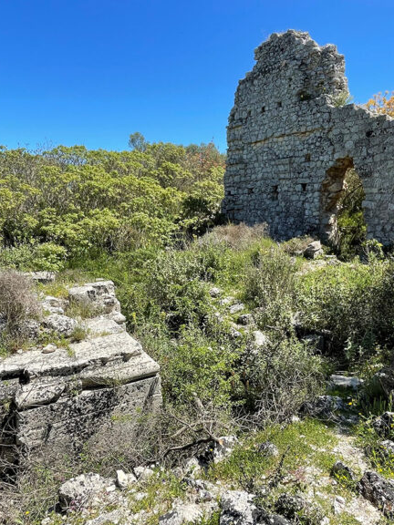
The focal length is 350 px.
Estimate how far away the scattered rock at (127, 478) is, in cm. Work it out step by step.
Endpoints: (115, 480), (137, 480)
Actual size ≈ 18.7 cm
Apparent size = 137 − 115 = 22 px
Distance = focal length × actual size / apparent size = 350 × 18.7 / 22 = 297.5 cm
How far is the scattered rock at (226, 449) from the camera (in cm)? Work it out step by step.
Endpoints: (231, 435), (214, 462)
Actual size ≈ 29.8 cm
Apparent size = √((231 − 214)² + (462 − 435)²) = 32 px
Distance = focal length × actual size / apparent size = 350 × 29.8 / 32 = 325.9 cm
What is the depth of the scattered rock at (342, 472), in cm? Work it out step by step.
Endpoints: (330, 469), (355, 478)
Actual size ≈ 20.0 cm
Apparent size = √((355 − 330)² + (478 − 469)²) = 27 px
Distance = focal length × actual size / apparent size = 350 × 20.0 / 27 = 259.3 cm
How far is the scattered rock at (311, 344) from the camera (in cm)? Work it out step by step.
Endpoints: (300, 339), (324, 339)
Actual size ≈ 33.3 cm
Apparent size = 324 − 300 = 24 px
Distance = focal length × actual size / apparent size = 350 × 33.3 / 24 = 485.6 cm
